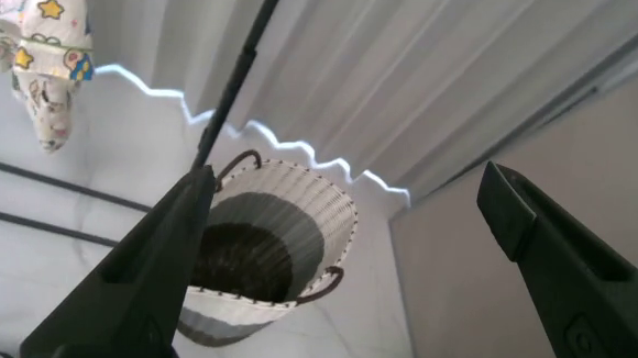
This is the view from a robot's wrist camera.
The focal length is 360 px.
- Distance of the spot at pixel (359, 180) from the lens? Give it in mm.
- 1703 millimeters
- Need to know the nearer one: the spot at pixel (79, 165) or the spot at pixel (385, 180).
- the spot at pixel (79, 165)
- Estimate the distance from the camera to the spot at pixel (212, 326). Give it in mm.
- 799 millimeters
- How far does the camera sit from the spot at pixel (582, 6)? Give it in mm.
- 1123 millimeters
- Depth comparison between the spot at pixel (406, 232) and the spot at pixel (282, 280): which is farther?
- the spot at pixel (406, 232)
